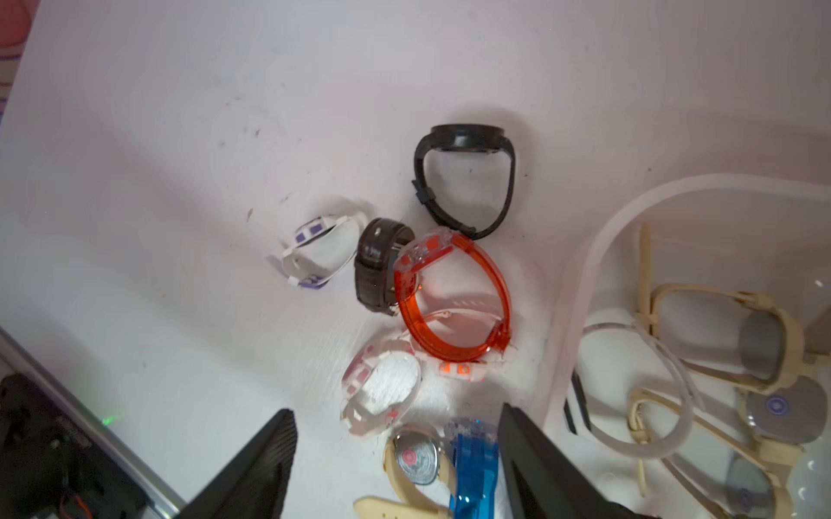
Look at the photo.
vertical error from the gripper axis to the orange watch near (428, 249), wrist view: 1.8 centimetres up
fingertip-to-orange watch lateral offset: 1.4 centimetres right
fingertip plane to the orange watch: 8.9 centimetres
